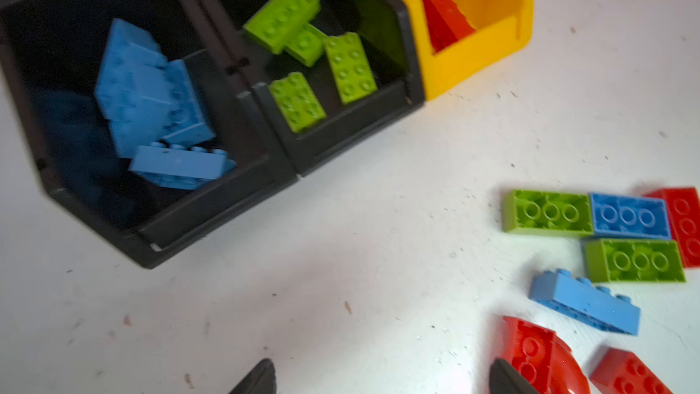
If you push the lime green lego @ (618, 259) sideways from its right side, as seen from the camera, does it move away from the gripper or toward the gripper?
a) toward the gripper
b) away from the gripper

a

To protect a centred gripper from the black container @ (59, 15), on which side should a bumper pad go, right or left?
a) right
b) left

b

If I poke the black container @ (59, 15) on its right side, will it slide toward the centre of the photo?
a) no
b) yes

a

